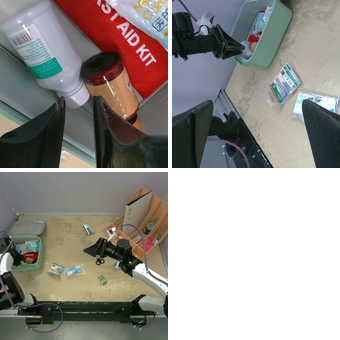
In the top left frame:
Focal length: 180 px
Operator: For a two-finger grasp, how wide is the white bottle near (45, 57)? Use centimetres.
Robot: around 4.2 centimetres
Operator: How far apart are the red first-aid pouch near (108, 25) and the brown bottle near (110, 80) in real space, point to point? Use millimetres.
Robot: around 52 millimetres
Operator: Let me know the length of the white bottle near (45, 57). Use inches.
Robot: around 3.9 inches
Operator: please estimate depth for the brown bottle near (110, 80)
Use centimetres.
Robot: around 16.9 centimetres
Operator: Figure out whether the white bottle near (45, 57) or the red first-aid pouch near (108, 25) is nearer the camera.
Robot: the white bottle
